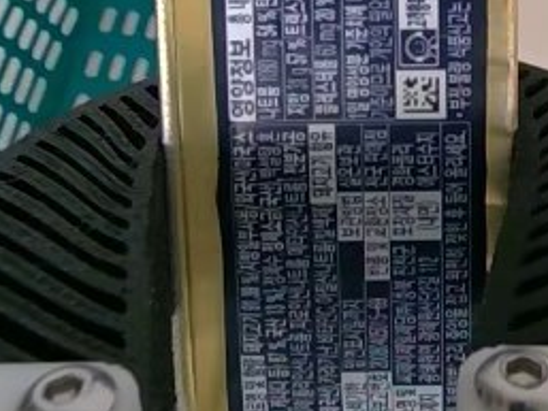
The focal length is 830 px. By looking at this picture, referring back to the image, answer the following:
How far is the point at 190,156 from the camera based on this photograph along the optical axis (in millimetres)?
116

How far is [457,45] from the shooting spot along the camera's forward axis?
10.7 cm

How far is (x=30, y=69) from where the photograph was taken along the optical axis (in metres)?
0.608

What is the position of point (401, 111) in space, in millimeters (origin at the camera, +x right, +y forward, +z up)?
(17, 110, 12)

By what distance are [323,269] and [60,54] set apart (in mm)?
558

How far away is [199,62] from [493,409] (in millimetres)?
64

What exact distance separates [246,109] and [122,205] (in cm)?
2.1

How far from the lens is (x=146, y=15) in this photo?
654 millimetres

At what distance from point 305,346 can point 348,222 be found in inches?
0.75

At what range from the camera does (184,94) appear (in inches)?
4.48

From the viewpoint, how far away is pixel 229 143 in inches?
4.51

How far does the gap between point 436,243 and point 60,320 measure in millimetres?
51

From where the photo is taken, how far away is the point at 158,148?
0.380 feet

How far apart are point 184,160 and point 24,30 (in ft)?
1.685

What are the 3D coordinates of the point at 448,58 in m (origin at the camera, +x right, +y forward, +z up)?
(0.023, 0.108, 0.019)

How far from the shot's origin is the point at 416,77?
0.109 metres

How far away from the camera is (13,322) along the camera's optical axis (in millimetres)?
88

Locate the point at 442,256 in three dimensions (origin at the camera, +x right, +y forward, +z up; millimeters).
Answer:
(23, 115, -7)
